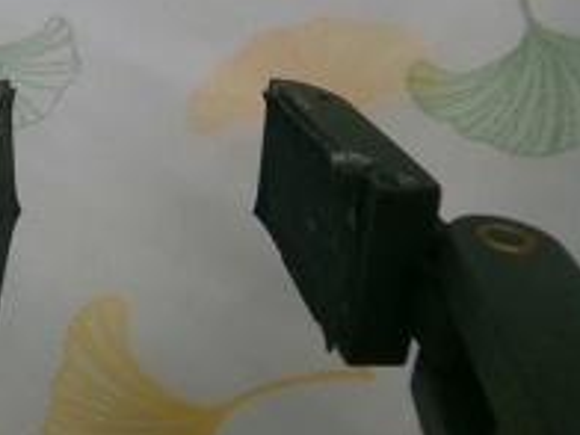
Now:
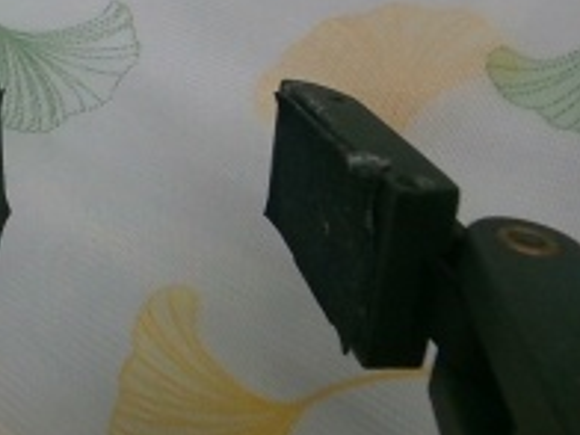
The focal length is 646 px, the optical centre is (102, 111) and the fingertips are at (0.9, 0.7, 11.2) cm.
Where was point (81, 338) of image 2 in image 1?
[16, 348]
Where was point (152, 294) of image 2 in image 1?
[84, 304]
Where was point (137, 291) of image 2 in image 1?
[71, 301]
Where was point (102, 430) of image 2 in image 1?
out of view
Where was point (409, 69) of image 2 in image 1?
[336, 82]
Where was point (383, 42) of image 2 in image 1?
[311, 56]
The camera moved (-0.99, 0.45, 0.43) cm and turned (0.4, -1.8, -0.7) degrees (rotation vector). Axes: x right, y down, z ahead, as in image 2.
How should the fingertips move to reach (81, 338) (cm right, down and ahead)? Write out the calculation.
In image 1: (16, 348)
Lens distortion: small
Without the rotation = (16, 348) rotated by (-0.4, 1.8, 0.7) degrees = (33, 351)
Parallax in x = 33 − 81 = -48 px
Pixels from centre = 33 − 102 = -69 px
Depth = (focal length × move right − pixels from centre × move ahead) ÷ parallax = (646 × (-0.99) − (-69) × 0.43) ÷ (-48) = (-639.54 − (-29.67)) ÷ (-48) = -609.87 ÷ (-48) = 12.7 cm
Right of the camera = (x − centre x) × depth ÷ focal length = (81 − 102) × 12.7 ÷ 646 = -0.4 cm
Down from the camera = (y − centre y) × depth ÷ focal length = (338 − 111) × 12.7 ÷ 646 = 4.5 cm
From the fingertips = (right, down, depth) − fingertips = (-0.4, 4.5, 12.7) − (0.9, 0.7, 11.2) = (-1.3, 3.8, 1.5) cm
Between the fingers? no
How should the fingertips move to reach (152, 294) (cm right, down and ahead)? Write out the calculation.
In image 1: (84, 304)
Lens distortion: small
Without the rotation = (84, 304) rotated by (-0.4, 1.8, 0.7) degrees = (102, 309)
Parallax in x = 102 − 152 = -50 px
Pixels from centre = 102 − 102 = 0 px
Depth = (focal length × move right − pixels from centre × move ahead) ÷ parallax = (646 × (-0.99) − 0 × 0.43) ÷ (-50) = (-639.54 − 0) ÷ (-50) = -639.54 ÷ (-50) = 12.8 cm
Right of the camera = (x − centre x) × depth ÷ focal length = (152 − 102) × 12.8 ÷ 646 = 1.0 cm
Down from the camera = (y − centre y) × depth ÷ focal length = (294 − 111) × 12.8 ÷ 646 = 3.6 cm
From the fingertips = (right, down, depth) − fingertips = (1.0, 3.6, 12.8) − (0.9, 0.7, 11.2) = (0.1, 2.9, 1.6) cm
Between the fingers? no
